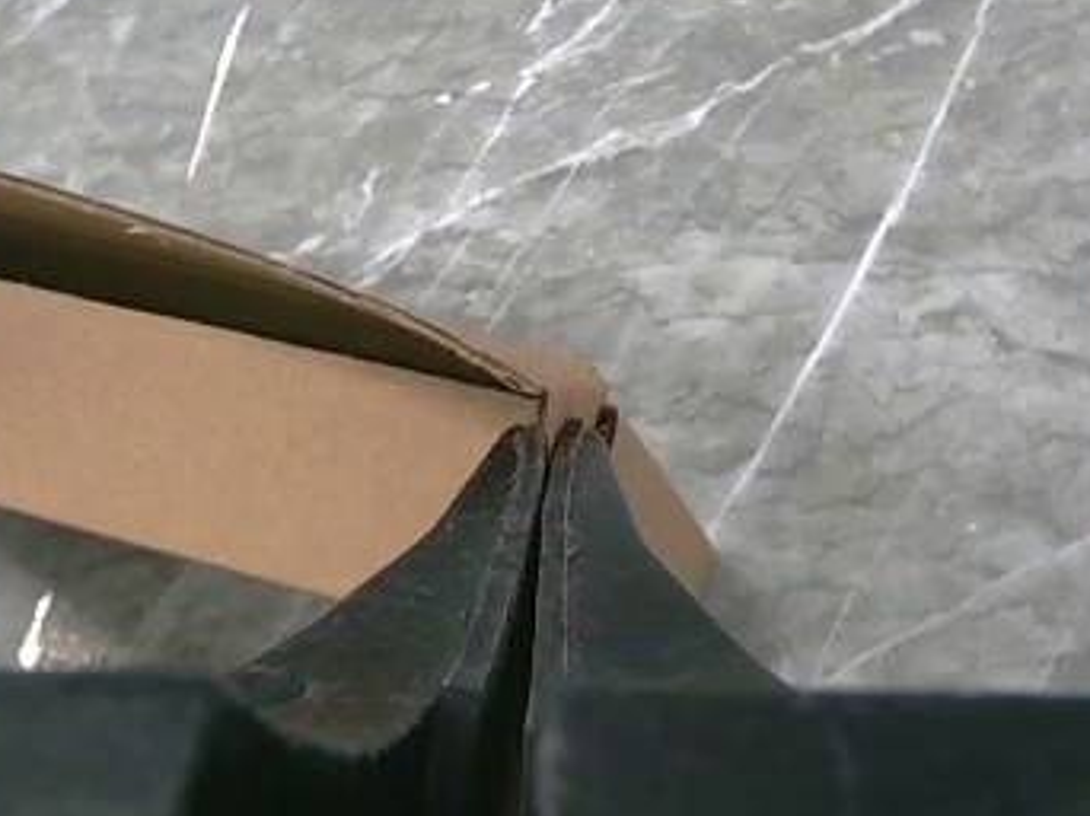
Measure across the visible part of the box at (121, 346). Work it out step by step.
Real span ≈ 4.2 cm
Edges: (71, 523), (156, 223)
Span in pixels = √((156 - 71)² + (523 - 223)²) = 312 px
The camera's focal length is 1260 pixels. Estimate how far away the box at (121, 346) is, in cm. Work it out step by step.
Distance = focal length × real span / span in pixels = 1260 × 4.2 / 312 = 17.0 cm
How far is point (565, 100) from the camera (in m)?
0.344
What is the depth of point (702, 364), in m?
0.302
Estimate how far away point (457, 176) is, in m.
0.337
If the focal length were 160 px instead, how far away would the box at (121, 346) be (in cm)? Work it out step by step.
Distance = focal length × real span / span in pixels = 160 × 4.2 / 312 = 2.2 cm
